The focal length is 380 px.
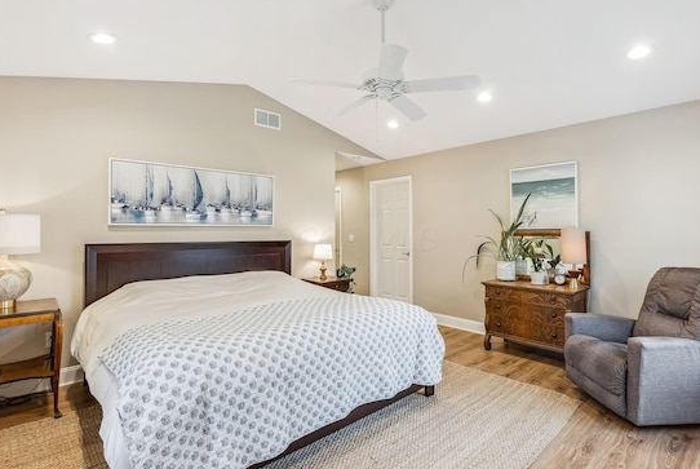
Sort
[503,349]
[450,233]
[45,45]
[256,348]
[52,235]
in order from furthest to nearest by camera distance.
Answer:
[450,233] → [503,349] → [52,235] → [45,45] → [256,348]

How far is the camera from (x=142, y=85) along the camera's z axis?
365cm

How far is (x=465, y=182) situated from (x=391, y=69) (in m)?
2.86

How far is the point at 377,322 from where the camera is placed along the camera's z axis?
258 centimetres

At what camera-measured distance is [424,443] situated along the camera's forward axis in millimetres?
2327

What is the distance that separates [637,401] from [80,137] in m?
4.69

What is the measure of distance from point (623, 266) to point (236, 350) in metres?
3.70

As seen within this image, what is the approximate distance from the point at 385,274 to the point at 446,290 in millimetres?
1212

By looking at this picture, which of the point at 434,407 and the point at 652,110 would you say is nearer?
the point at 434,407

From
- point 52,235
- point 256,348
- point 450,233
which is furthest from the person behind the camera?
point 450,233

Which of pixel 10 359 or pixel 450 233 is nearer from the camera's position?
pixel 10 359

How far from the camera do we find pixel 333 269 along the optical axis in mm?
5209

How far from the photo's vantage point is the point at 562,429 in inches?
97.8

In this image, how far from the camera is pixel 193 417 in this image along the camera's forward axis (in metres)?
1.73

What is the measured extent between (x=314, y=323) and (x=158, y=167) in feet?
8.07

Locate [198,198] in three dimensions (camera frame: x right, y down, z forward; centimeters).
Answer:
(-156, -37, 396)

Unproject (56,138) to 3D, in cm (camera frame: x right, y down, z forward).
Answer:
(-246, -80, 324)

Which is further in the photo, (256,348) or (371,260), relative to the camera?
(371,260)

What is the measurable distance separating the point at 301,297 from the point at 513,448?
179 centimetres

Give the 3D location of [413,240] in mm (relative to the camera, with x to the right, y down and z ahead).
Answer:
(948, 100, 5615)

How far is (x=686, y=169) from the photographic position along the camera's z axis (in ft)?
10.9

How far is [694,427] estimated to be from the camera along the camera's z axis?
249 cm

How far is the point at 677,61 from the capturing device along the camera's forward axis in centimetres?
283
